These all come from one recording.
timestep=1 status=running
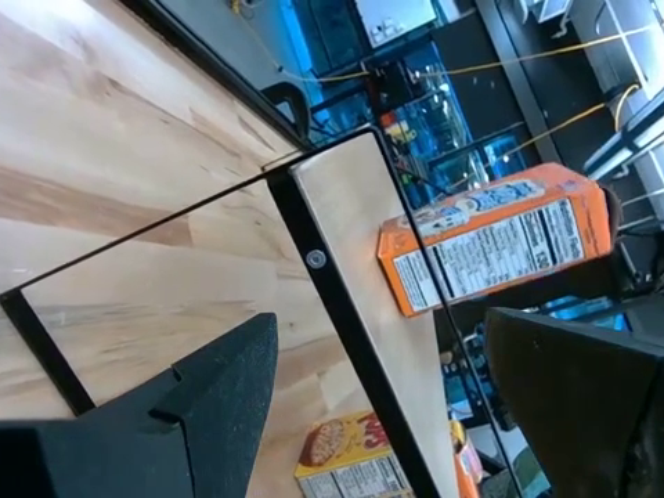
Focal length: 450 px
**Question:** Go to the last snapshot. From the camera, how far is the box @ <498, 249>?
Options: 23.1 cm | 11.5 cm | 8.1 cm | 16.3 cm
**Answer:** 23.1 cm

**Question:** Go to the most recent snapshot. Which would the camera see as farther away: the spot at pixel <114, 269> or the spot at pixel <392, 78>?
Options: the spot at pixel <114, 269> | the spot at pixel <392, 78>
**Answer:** the spot at pixel <392, 78>

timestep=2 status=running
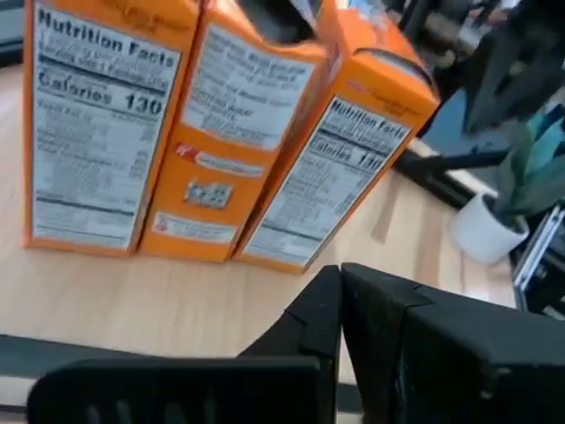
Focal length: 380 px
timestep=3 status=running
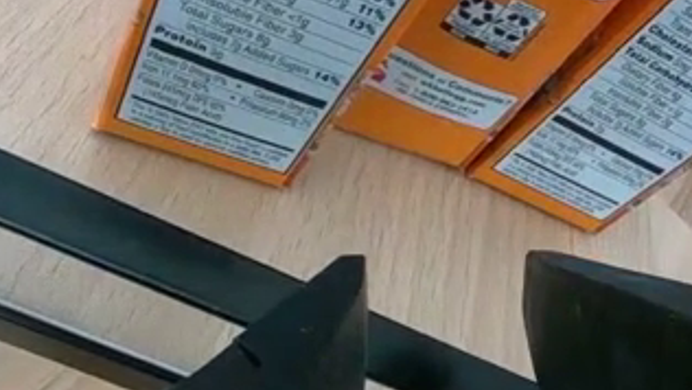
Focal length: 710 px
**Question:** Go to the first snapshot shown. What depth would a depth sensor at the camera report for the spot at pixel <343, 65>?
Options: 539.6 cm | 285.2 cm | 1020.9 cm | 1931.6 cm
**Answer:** 285.2 cm

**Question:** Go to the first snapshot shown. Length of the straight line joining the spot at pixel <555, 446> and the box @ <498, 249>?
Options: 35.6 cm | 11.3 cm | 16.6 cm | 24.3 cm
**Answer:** 16.6 cm

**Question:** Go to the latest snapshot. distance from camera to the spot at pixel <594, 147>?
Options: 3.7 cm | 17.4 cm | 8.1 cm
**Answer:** 17.4 cm

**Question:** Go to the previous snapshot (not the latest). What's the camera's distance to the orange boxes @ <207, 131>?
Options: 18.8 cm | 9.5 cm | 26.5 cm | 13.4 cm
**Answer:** 13.4 cm

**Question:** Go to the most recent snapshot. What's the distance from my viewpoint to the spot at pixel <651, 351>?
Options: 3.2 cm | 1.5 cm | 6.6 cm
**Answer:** 6.6 cm

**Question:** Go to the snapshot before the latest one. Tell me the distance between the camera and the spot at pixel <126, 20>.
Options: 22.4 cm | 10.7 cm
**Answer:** 10.7 cm

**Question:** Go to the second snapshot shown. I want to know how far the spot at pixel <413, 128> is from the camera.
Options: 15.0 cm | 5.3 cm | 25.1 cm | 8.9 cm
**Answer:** 15.0 cm

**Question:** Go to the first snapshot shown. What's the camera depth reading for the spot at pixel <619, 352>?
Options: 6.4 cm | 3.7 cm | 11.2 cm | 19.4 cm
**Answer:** 6.4 cm

